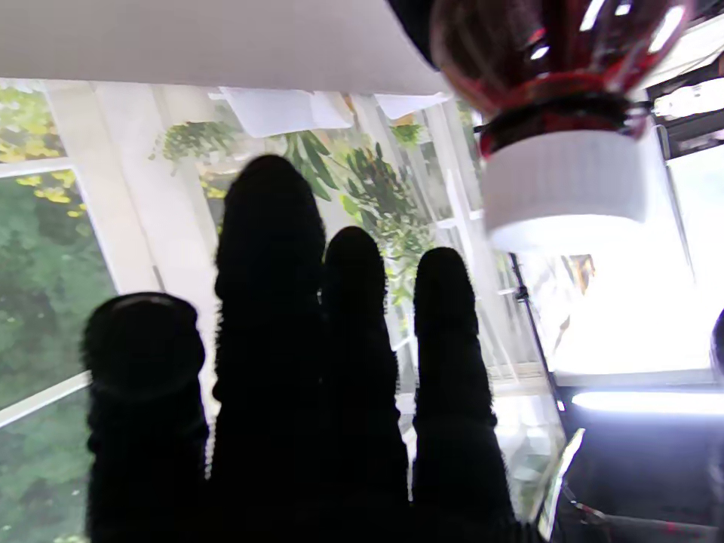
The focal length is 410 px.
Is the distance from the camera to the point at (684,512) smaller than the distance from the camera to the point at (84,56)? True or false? False
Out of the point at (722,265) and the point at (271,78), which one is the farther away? The point at (722,265)
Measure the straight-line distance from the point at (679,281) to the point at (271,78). 11.0 ft
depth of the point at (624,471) 9.0 ft
